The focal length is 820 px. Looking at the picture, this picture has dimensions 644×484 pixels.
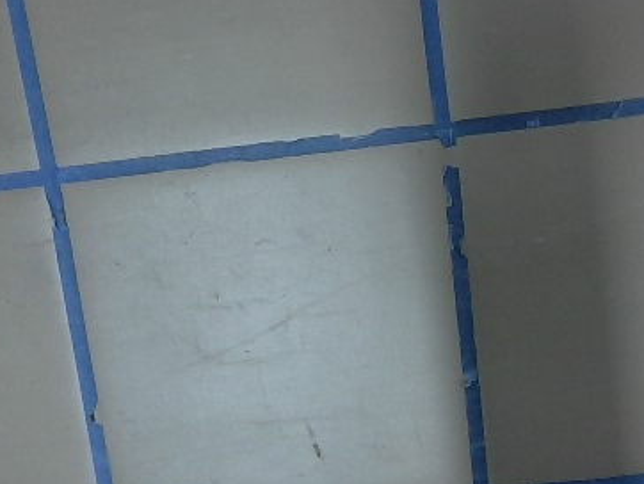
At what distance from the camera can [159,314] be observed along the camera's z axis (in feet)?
1.719

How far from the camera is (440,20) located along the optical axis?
0.481 metres

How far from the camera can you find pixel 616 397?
525 millimetres

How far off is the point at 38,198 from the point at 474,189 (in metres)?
0.264

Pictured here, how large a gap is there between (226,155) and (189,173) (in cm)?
2.5

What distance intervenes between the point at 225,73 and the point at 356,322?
0.173 meters

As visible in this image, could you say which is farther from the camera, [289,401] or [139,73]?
[289,401]

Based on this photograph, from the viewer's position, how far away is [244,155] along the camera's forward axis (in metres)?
0.502

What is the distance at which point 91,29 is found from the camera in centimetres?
49.0

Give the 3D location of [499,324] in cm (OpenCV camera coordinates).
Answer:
(11.2, 5.2, 51.8)

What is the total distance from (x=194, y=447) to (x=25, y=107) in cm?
23.4

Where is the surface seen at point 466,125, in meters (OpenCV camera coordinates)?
(0.088, -0.071, 0.493)

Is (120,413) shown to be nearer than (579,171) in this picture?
No

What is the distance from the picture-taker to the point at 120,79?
495 millimetres

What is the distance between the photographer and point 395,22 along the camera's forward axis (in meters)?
0.482

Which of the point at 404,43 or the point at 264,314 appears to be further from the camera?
the point at 264,314

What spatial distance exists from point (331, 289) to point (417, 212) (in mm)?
72

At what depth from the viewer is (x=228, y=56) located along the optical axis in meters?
0.490

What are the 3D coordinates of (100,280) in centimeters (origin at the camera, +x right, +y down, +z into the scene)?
(-13.5, 2.3, 52.1)

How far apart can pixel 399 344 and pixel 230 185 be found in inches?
5.70

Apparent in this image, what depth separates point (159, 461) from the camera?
1.785ft
